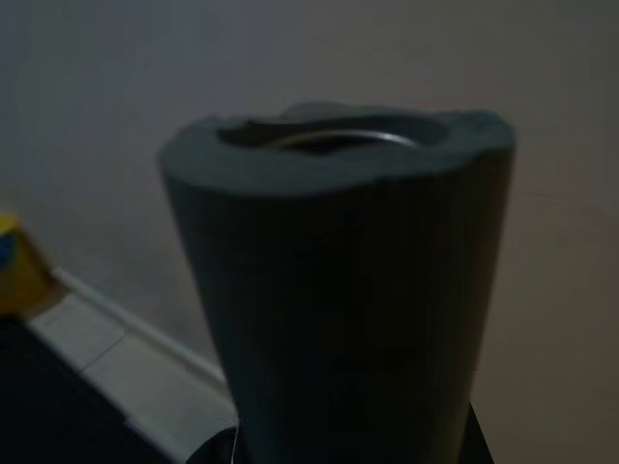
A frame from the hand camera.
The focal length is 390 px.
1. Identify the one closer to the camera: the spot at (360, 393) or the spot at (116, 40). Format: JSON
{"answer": "spot at (360, 393)"}
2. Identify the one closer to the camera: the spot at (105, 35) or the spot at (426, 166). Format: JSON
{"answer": "spot at (426, 166)"}
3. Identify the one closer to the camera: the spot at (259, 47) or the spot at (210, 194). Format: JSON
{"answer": "spot at (210, 194)"}
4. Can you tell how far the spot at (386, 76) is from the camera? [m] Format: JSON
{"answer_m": 0.296}
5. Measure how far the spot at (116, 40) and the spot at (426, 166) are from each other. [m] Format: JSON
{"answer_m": 0.490}
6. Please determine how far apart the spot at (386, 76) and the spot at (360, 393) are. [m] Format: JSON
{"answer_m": 0.271}
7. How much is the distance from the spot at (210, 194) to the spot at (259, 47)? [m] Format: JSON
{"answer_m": 0.322}
